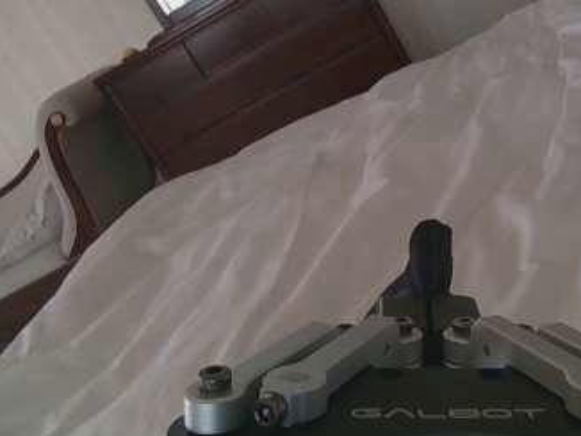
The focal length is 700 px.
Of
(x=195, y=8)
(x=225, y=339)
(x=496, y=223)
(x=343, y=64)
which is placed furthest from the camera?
(x=195, y=8)

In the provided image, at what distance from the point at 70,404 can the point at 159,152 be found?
2.325 metres

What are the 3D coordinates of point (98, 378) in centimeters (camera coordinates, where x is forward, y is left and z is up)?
(80.6, 20.1, -17.0)

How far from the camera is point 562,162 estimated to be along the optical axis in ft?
2.045

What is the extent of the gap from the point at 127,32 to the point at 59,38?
0.318 metres

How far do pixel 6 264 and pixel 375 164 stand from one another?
8.371ft

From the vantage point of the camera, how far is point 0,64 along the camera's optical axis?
3.455m

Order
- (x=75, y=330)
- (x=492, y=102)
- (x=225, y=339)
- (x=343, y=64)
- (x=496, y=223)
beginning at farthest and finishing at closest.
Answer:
(x=343, y=64)
(x=75, y=330)
(x=492, y=102)
(x=225, y=339)
(x=496, y=223)

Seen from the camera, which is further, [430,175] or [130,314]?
[130,314]

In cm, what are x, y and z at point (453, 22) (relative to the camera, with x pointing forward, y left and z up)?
(313.2, -75.7, 91.2)

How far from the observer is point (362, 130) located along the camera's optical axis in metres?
1.081

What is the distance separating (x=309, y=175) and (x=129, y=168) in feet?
7.824

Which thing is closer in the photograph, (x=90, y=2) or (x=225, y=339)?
(x=225, y=339)

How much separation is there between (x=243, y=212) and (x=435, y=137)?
29.8 cm

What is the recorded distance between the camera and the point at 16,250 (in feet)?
10.047

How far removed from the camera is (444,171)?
748 mm

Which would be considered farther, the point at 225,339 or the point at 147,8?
the point at 147,8

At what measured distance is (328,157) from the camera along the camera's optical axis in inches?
41.00

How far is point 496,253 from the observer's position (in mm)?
542

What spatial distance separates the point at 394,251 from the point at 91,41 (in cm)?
302.9

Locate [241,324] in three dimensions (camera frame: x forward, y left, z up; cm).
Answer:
(66.6, 4.2, -9.7)

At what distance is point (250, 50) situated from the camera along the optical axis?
9.212ft

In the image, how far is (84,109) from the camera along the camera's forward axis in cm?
285.0
